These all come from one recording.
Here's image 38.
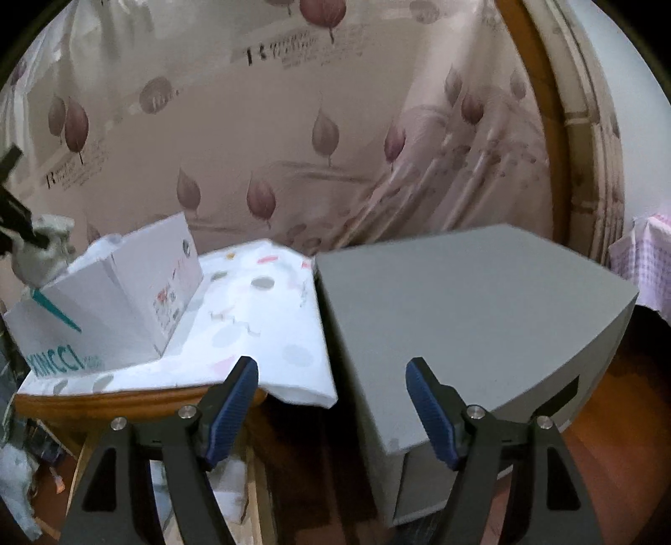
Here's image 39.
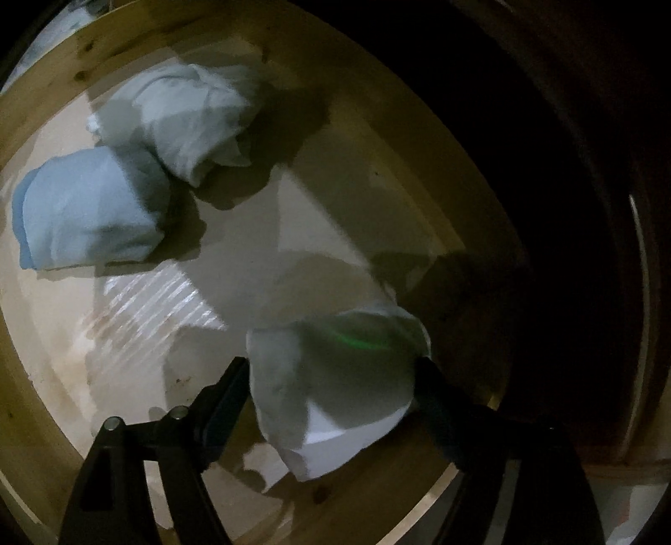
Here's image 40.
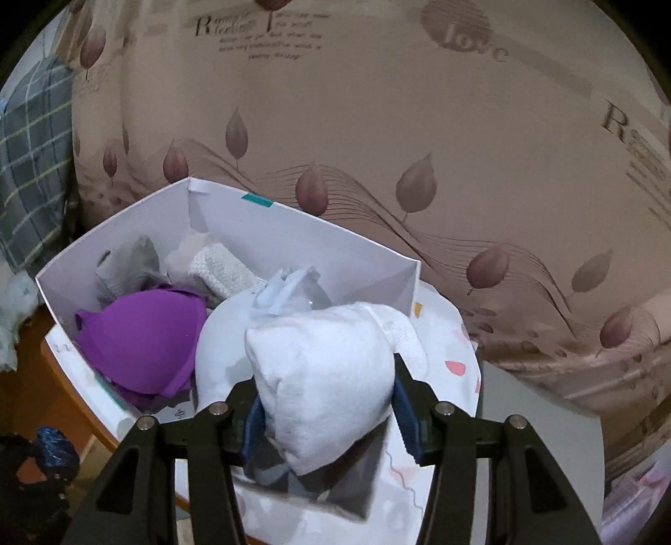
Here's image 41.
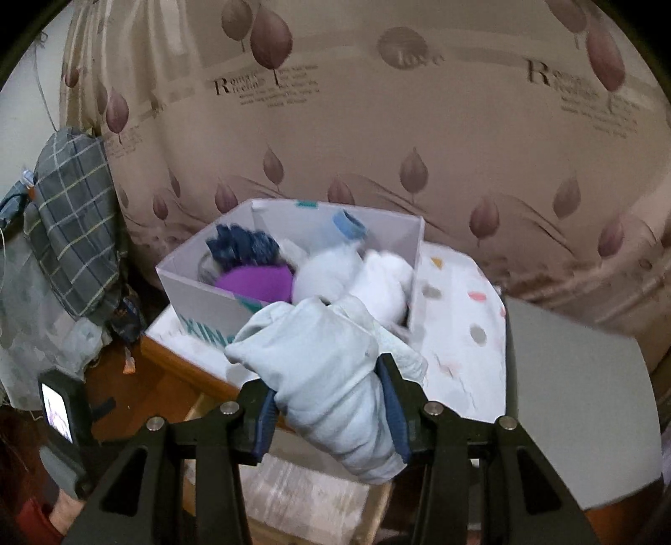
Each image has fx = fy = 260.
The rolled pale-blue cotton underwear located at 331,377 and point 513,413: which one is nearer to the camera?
The rolled pale-blue cotton underwear located at 331,377.
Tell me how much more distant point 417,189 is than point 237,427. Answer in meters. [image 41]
0.368 m.
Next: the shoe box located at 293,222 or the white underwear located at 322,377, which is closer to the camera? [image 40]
The white underwear.
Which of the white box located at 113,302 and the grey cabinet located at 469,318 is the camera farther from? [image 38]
The grey cabinet.
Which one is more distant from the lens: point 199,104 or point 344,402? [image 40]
Point 199,104.
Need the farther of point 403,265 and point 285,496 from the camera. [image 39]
Point 403,265.
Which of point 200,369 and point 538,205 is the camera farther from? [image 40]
Point 538,205.
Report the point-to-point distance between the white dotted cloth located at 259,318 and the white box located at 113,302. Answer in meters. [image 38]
0.152 m.
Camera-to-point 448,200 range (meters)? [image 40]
0.300 m.
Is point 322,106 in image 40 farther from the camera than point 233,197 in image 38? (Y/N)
N.
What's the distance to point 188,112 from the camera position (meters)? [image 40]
0.325 m.
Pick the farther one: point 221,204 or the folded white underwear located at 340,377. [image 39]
Point 221,204.
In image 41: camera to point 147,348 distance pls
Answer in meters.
0.315 m.
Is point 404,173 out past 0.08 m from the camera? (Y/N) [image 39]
Y.
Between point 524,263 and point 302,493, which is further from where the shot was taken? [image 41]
Point 524,263.
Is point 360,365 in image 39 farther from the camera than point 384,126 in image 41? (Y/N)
N.
